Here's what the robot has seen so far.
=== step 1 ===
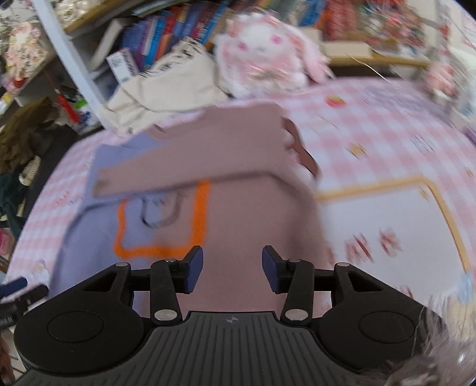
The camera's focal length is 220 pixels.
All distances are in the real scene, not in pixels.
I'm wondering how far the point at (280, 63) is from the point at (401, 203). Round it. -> Around 31cm.
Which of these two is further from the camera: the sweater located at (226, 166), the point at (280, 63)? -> The point at (280, 63) is further away.
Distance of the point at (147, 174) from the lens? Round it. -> Its depth is about 32cm.
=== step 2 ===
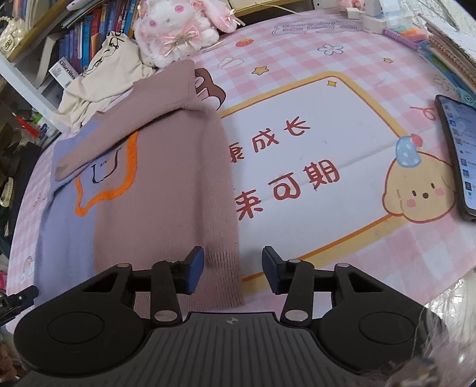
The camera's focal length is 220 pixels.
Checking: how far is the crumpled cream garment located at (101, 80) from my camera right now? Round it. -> Its depth is about 43cm.
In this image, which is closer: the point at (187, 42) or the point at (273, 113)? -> That's the point at (273, 113).
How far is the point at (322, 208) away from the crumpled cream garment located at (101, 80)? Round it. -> Close to 56cm.
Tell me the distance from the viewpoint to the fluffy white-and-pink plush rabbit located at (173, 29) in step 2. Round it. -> About 35cm from the camera.
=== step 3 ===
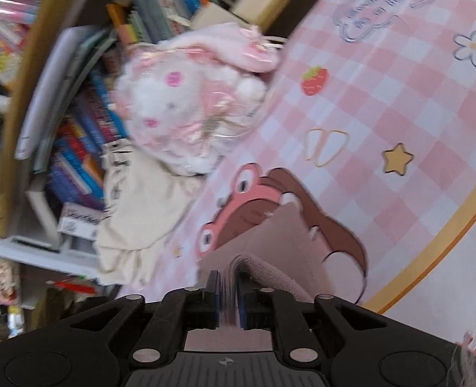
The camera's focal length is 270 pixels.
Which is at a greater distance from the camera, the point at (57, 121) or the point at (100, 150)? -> The more distant is the point at (100, 150).
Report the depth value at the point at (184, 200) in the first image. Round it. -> Its depth is about 27cm.
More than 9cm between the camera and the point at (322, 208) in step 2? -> yes
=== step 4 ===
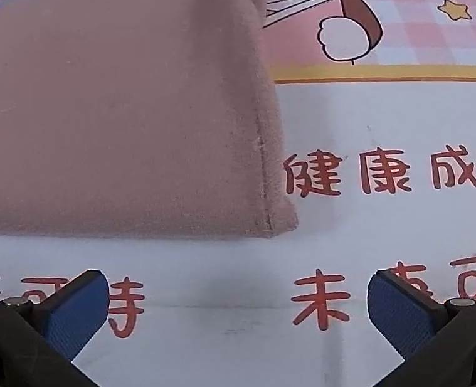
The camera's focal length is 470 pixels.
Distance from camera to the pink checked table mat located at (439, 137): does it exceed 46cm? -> no
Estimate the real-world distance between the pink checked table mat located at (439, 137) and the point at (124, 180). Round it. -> approx 16cm
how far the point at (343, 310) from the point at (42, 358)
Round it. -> It's about 14cm.
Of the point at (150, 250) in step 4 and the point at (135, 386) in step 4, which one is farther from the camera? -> The point at (150, 250) in step 4 sits farther back.
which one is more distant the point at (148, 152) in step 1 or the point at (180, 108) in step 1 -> The point at (180, 108) in step 1, I'd say.
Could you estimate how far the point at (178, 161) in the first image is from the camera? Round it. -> Estimated at 32cm.
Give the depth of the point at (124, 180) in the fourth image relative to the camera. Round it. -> Depth: 21cm.
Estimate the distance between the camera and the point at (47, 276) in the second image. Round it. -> About 25cm.
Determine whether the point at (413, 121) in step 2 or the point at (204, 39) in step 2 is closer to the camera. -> The closer one is the point at (413, 121) in step 2.
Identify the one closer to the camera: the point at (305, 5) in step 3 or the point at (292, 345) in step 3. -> The point at (292, 345) in step 3 is nearer.
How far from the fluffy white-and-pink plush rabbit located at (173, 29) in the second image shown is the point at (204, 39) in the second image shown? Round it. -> 7cm
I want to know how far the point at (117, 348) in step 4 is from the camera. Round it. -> The depth is 18cm.
